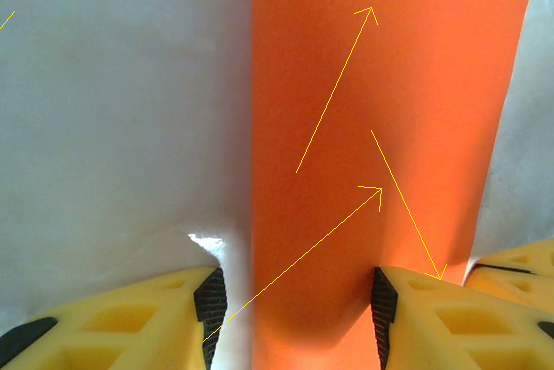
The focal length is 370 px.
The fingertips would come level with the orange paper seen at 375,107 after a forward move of 0.019 metres.
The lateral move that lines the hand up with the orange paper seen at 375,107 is 0.020 metres right.
